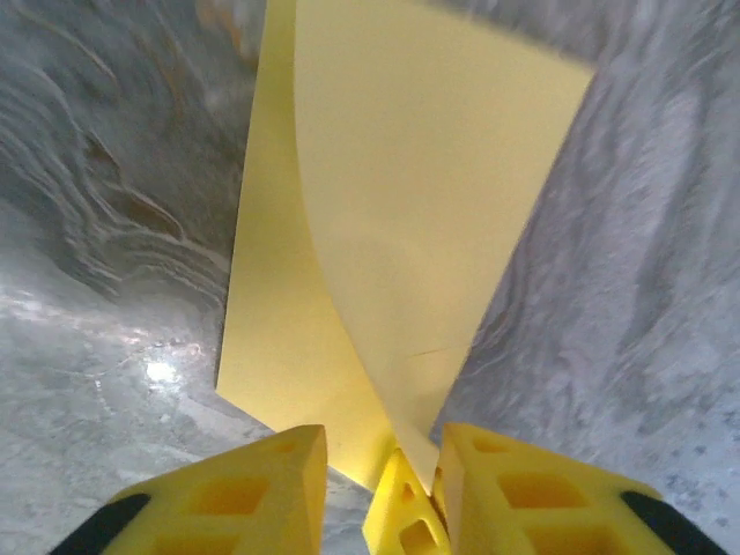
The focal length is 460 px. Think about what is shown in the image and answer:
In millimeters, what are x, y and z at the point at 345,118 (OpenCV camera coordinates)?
(-7, -34, 98)

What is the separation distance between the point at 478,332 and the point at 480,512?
0.119 meters

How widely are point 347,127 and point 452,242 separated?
2.03 inches

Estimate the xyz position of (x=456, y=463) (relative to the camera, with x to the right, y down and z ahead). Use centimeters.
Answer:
(1.4, 3.1, 7.6)

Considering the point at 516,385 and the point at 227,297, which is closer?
the point at 227,297

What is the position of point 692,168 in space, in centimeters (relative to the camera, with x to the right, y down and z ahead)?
(14.4, -5.0, 20.4)

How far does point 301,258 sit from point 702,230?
243 millimetres

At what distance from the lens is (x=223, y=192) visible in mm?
96

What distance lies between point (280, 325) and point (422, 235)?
4.6 centimetres

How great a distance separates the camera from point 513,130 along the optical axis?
126mm

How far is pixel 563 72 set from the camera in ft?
0.425

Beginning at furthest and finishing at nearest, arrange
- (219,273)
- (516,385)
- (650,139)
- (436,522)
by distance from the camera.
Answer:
(516,385), (650,139), (436,522), (219,273)

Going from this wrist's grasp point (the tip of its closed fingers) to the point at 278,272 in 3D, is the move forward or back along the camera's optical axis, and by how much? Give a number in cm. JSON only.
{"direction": "forward", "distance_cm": 2.0}

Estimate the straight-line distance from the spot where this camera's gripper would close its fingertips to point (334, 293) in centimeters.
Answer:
4.4

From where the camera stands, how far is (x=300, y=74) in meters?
0.090

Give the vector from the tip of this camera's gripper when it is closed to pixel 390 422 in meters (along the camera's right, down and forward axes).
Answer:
(0.004, 0.018, 0.074)

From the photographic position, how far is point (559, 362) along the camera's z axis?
23.4 centimetres

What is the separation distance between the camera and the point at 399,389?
0.162 m

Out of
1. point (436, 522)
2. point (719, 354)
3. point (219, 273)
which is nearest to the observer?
point (219, 273)

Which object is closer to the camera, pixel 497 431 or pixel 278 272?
pixel 278 272

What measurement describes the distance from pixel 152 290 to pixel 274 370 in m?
0.043

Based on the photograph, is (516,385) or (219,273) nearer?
(219,273)

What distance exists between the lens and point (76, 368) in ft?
0.321

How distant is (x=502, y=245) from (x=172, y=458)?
119 millimetres

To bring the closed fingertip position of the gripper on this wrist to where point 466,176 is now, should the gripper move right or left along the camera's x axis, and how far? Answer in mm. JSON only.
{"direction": "right", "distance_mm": 24}

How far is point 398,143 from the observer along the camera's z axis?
0.351 ft

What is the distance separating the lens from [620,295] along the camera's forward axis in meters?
0.233
